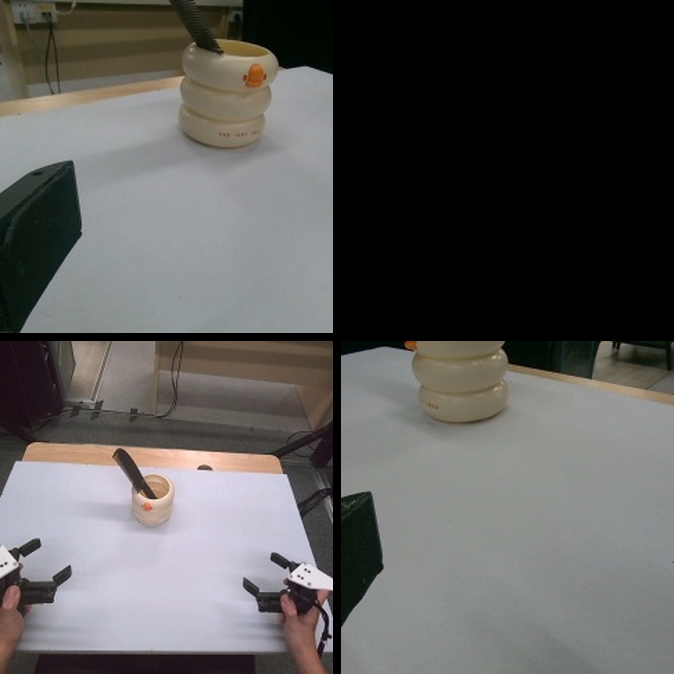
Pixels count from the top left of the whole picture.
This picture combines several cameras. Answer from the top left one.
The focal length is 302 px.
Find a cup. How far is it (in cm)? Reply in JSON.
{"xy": [225, 93], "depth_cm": 30.4}
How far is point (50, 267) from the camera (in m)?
0.08
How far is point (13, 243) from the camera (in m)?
0.06
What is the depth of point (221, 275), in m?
0.20
